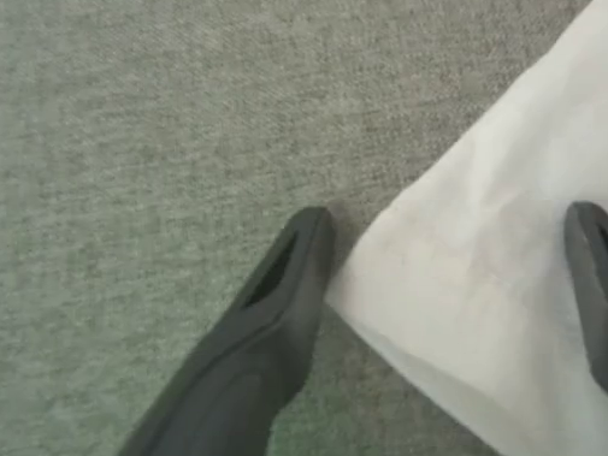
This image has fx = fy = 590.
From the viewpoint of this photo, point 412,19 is 0.11 m away.
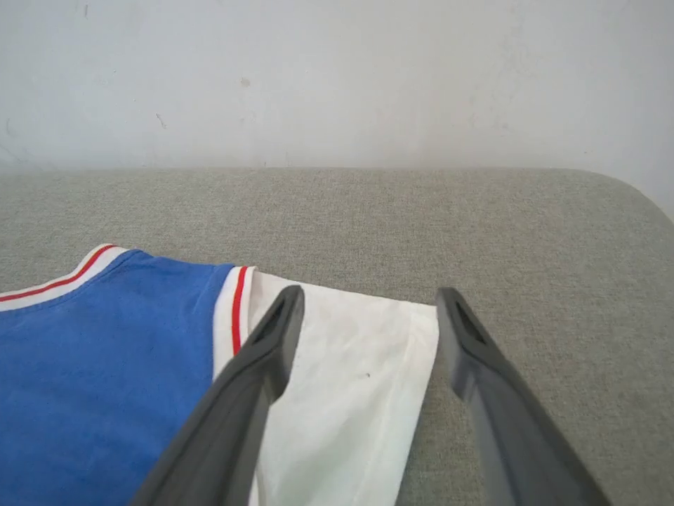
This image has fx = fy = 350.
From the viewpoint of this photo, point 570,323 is 0.21 m away.
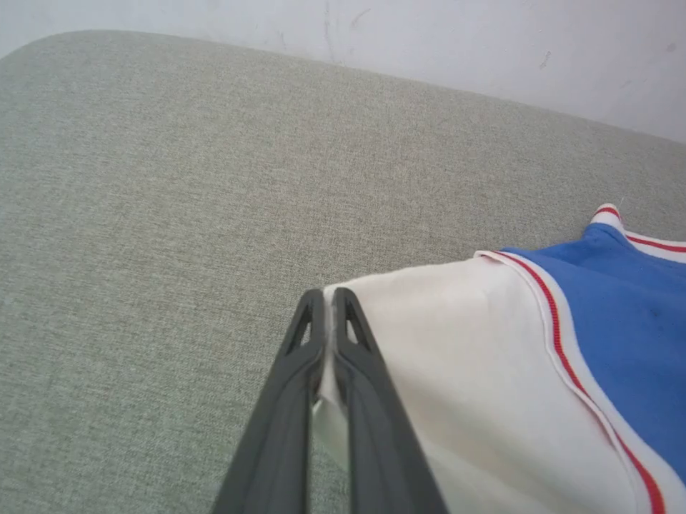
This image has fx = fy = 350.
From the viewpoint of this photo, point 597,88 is 0.42 m away.
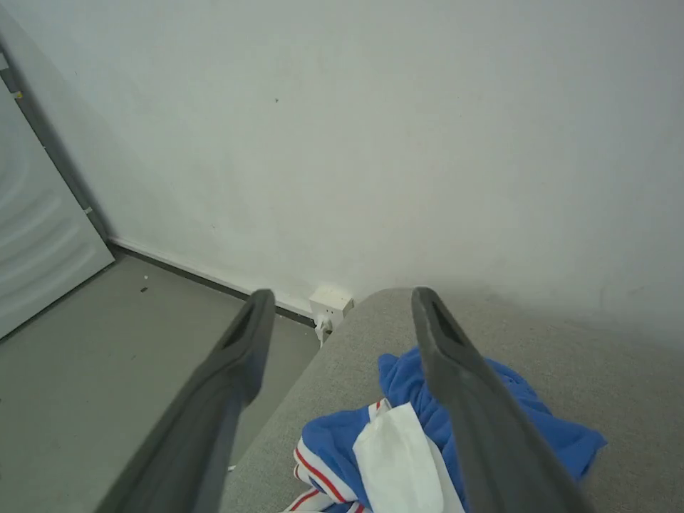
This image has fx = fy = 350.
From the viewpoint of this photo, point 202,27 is 0.54 m away.
